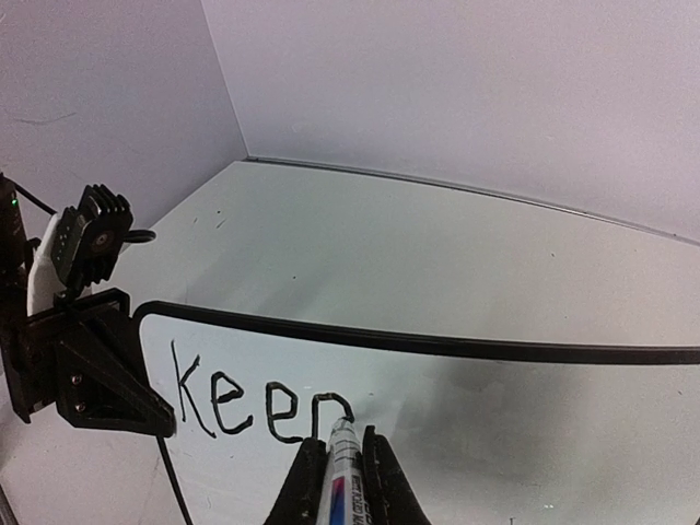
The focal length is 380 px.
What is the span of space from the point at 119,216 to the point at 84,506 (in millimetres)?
320

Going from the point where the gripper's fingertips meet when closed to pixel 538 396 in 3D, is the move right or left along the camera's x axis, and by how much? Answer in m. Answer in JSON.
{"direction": "right", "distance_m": 0.064}

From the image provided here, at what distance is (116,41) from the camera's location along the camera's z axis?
0.482m

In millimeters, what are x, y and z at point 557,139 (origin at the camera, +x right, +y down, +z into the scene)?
(299, -174, 446)

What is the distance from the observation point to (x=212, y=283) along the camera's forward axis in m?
0.485

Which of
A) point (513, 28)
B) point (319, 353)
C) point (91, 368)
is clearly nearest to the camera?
point (319, 353)

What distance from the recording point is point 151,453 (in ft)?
1.009

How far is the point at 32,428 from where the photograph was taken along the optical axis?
338 mm

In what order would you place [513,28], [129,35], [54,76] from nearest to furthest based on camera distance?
[513,28]
[54,76]
[129,35]

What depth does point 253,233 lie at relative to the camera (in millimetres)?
555

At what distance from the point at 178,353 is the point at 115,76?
587mm

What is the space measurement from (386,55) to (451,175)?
218mm

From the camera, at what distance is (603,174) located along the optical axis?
43.5cm

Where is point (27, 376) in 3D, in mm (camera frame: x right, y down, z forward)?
(-172, 62, 151)

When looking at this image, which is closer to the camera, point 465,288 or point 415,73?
point 465,288

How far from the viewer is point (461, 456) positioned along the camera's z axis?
0.408ft

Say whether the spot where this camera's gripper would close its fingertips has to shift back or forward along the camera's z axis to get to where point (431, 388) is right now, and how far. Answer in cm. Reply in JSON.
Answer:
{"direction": "forward", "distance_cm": 2.8}

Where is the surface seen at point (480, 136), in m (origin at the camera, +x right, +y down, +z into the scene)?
(0.206, -0.190, 0.513)

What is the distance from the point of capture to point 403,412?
5.03 inches

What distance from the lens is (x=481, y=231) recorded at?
464 mm

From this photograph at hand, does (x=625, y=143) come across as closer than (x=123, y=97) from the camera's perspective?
Yes

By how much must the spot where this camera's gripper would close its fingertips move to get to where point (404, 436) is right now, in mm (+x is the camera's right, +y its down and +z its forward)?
(21, 13, 36)

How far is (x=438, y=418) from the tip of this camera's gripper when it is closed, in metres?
0.044

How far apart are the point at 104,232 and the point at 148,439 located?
0.261 meters

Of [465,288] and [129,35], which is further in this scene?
[129,35]

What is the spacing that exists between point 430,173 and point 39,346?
0.583 m

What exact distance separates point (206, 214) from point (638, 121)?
68.3 centimetres
